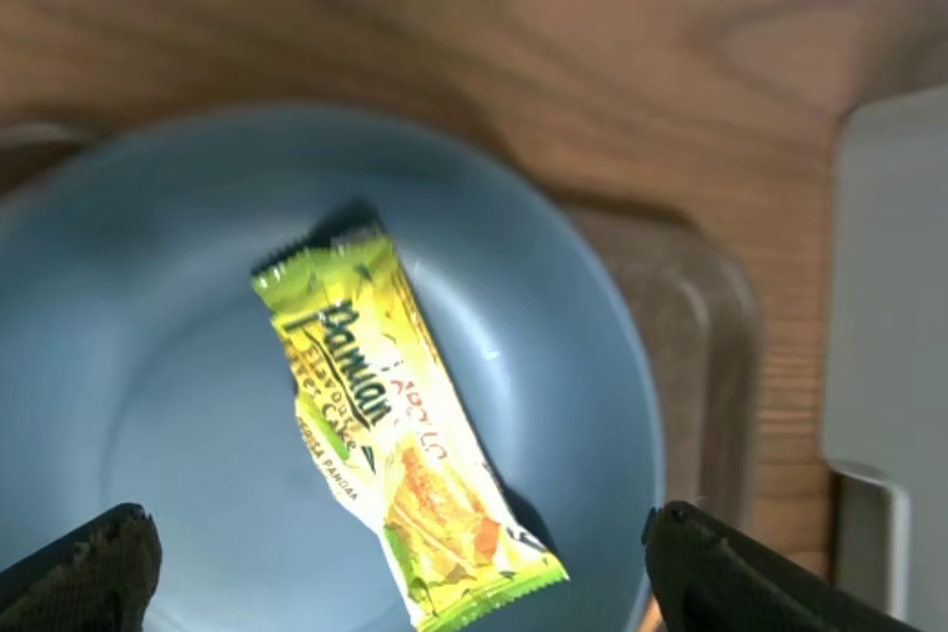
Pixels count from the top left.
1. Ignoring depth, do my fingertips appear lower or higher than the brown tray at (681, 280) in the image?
lower
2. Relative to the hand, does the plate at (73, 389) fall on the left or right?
left
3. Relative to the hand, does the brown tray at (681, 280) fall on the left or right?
right
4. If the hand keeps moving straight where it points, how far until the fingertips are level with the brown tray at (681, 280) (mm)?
around 156 mm
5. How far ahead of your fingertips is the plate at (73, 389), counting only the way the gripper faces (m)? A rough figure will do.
around 0.06 m
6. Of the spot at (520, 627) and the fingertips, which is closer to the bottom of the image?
the spot at (520, 627)
